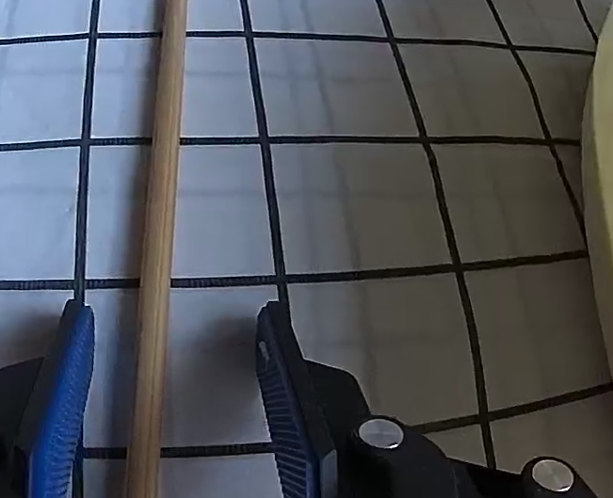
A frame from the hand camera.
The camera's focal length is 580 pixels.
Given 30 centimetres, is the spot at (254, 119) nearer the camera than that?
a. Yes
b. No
a
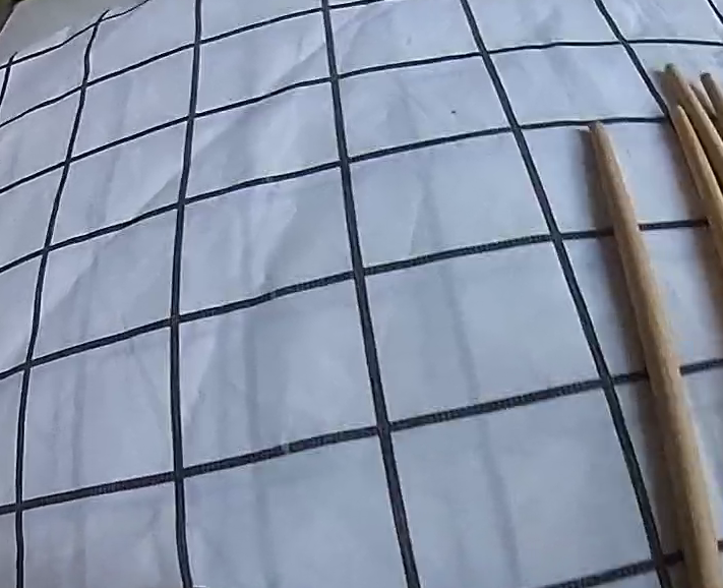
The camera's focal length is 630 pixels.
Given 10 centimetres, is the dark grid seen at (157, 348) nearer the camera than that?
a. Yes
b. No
b
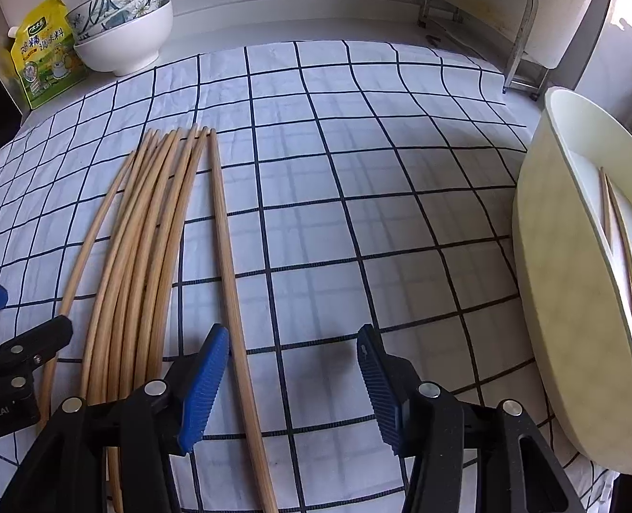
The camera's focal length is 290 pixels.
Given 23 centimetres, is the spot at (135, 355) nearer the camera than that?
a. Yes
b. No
a
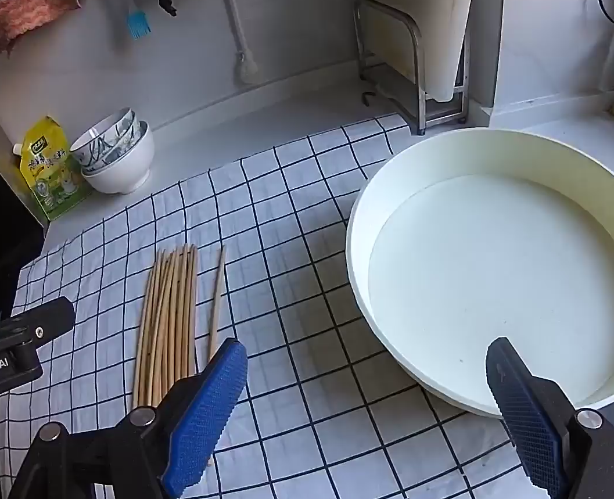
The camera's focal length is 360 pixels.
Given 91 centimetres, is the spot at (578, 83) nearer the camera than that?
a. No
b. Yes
b
